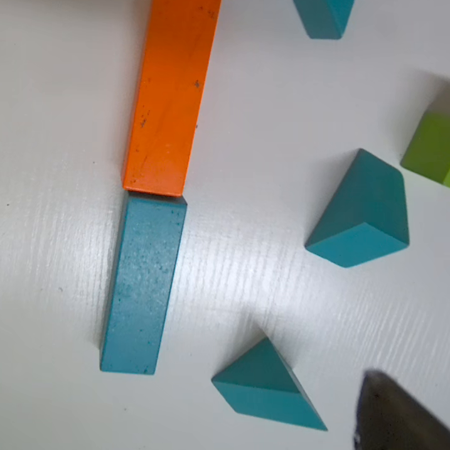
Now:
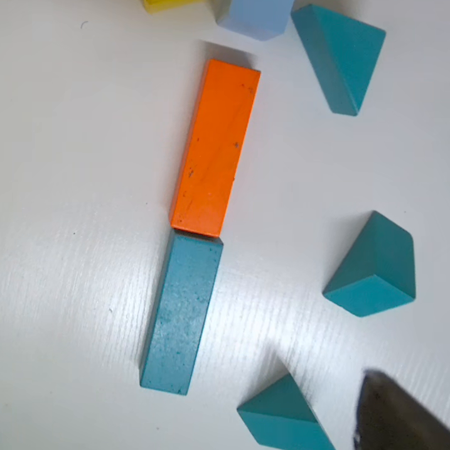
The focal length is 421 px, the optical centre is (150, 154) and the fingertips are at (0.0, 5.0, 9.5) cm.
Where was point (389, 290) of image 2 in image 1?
[380, 238]
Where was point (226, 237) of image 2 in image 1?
[190, 195]
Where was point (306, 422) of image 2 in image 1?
[289, 392]
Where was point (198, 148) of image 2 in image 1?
[150, 91]
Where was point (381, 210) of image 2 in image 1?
[368, 147]
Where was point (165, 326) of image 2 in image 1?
[124, 302]
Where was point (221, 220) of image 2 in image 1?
[183, 176]
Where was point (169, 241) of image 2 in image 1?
[123, 205]
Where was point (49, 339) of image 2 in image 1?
out of view
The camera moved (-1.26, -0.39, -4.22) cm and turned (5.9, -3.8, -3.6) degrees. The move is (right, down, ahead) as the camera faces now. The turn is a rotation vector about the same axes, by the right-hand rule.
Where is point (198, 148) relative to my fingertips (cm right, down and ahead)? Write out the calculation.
Match in image 1: (150, 91)
Lens distortion: small
Without the rotation = (150, 91) rotated by (-5.9, 3.8, 3.6) degrees = (180, 136)
Disparity in x = 180 - 198 = -18 px
Pixels from centre = 180 - 150 = 30 px
Depth = (focal length * move right - pixels from centre * move ahead) / disparity = (421 * (-1.26) - 30 * (-4.22)) / (-18) = (-530.46 - (-126.6)) / (-18) = -403.86 / (-18) = 22.4 cm
Right of the camera = (x - centre x) * depth / focal length = (198 - 150) * 22.4 / 421 = 2.6 cm
Down from the camera = (y - centre y) * depth / focal length = (148 - 154) * 22.4 / 421 = -0.3 cm
Offset = (right, down, depth) - fingertips = (2.6, -0.3, 22.4) - (0.0, 5.0, 9.5) = (2.6, -5.3, 12.9) cm
Would closing now pinch that exact spot? no
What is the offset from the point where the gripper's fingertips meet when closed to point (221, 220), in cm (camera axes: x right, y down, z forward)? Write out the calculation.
Match in image 1: (183, 176)
Lens distortion: small
Without the rotation = (183, 176) rotated by (-5.9, 3.8, 3.6) degrees = (209, 223)
Disparity in x = 209 - 221 = -12 px
Pixels from centre = 209 - 150 = 59 px
Depth = (focal length * move right - pixels from centre * move ahead) / disparity = (421 * (-1.26) - 59 * (-4.22)) / (-12) = (-530.46 - (-248.98)) / (-12) = -281.48 / (-12) = 23.5 cm
Right of the camera ≈ 4.0 cm
Down from the camera ≈ 3.4 cm
Offset = (right, down, depth) - fingertips = (4.0, 3.4, 23.5) - (0.0, 5.0, 9.5) = (4.0, -1.6, 14.0) cm
Would closing now pinch that exact spot? no
